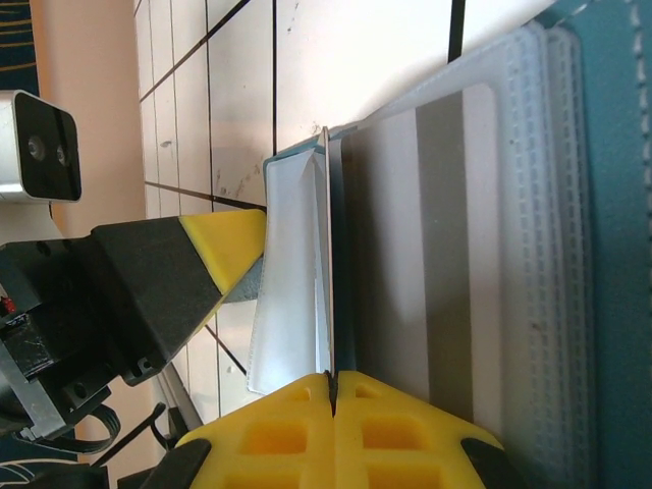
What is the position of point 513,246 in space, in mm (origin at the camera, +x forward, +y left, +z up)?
(63, -30, 0)

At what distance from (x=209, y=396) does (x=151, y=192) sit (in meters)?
0.273

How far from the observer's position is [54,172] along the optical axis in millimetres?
175

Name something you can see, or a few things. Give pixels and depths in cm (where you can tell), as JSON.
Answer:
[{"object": "teal cover", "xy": [611, 204], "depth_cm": 5.6}, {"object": "grey-striped card", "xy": [438, 255], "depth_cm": 7.8}, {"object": "thin credit card", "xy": [326, 255]}]

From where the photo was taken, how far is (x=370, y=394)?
79 mm

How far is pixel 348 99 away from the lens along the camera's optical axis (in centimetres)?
13.0

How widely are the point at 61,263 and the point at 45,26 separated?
0.519 metres

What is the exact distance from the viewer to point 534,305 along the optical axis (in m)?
0.061

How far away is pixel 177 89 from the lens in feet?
1.076

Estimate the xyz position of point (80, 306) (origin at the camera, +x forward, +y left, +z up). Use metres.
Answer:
(0.158, 0.097, -0.023)

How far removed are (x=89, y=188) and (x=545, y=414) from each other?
0.628 metres

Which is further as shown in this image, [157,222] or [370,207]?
[157,222]

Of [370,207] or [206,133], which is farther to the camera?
[206,133]

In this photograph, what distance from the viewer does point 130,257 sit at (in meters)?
0.156

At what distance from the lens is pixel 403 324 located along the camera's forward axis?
0.294ft

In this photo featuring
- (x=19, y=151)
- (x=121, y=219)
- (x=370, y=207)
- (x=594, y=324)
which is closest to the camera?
(x=594, y=324)

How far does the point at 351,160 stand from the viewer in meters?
0.103
